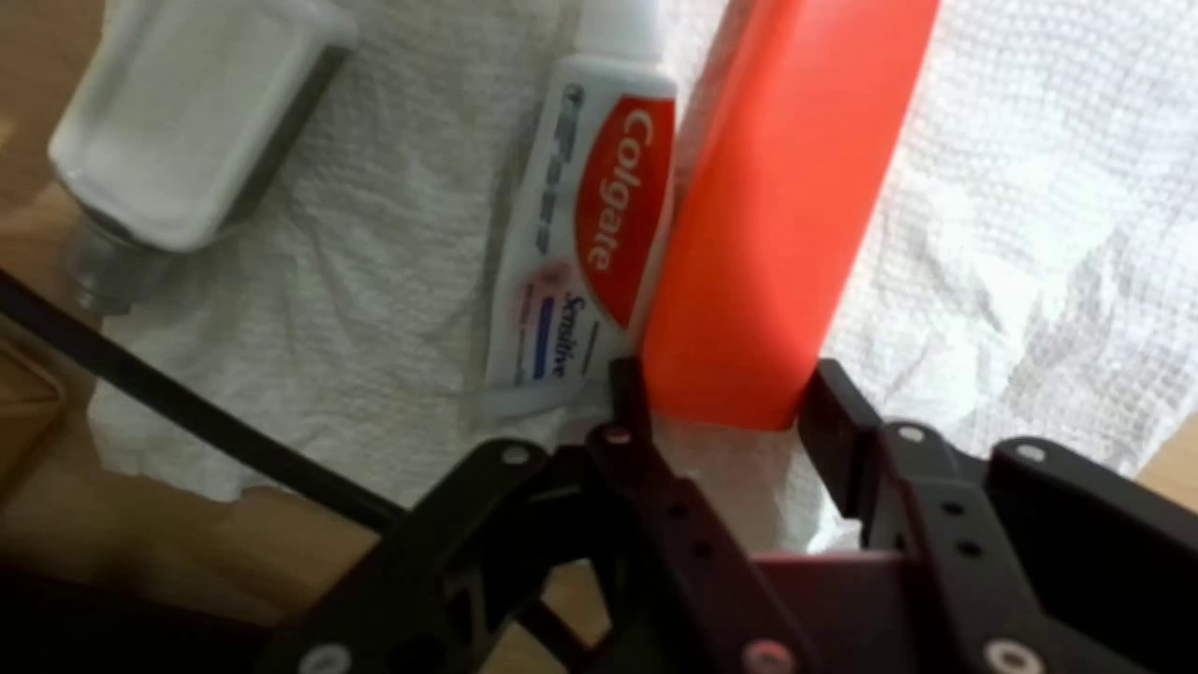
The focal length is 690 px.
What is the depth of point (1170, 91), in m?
0.16
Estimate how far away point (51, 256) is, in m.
0.16
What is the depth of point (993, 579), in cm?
8.3
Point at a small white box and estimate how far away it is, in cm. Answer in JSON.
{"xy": [197, 123], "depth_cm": 12.7}
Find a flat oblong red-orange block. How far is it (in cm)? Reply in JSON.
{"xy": [787, 206], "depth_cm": 14.3}
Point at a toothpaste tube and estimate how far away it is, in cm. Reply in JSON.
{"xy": [585, 214], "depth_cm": 14.7}
